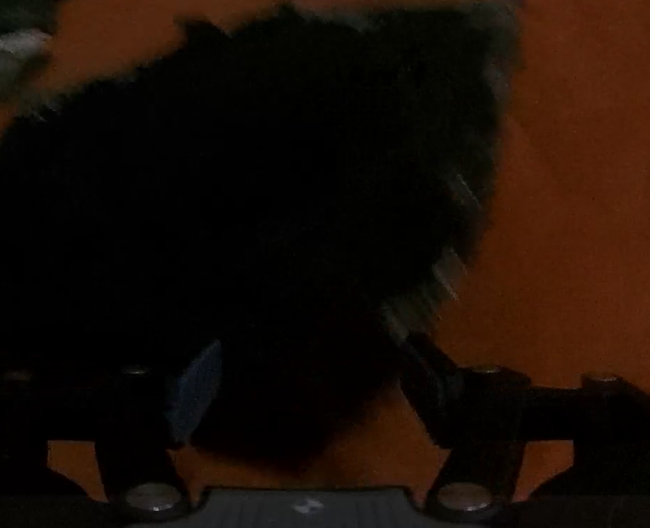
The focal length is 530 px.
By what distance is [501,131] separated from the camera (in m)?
0.362

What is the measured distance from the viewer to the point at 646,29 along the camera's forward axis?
1.394ft

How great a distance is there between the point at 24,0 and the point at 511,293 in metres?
1.237

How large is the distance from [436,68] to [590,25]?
0.196m

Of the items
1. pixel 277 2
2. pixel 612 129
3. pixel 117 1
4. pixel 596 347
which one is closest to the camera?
pixel 596 347

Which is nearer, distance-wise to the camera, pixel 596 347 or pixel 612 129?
pixel 596 347

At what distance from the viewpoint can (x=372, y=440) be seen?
225 mm

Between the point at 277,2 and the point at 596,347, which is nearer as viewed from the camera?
the point at 596,347

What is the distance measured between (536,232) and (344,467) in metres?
0.171

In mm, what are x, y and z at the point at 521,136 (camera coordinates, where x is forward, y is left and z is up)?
(357, -143, 91)

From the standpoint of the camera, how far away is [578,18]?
469 mm

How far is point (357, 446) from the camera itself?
0.224m

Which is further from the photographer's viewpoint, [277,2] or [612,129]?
[277,2]

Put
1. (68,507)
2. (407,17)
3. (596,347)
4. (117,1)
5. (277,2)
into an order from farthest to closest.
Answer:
(117,1) > (277,2) > (407,17) > (596,347) > (68,507)

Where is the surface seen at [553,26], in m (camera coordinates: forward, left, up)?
(0.464, -0.235, 0.239)

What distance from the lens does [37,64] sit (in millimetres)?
756

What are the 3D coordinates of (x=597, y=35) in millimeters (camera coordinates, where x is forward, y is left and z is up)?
(436, -270, 220)

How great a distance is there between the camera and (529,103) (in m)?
0.383

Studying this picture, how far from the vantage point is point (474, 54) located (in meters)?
0.428

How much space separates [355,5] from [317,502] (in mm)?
633

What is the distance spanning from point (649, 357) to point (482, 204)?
141mm

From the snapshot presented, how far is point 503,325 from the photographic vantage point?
0.828 ft

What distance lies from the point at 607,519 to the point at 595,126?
365 mm
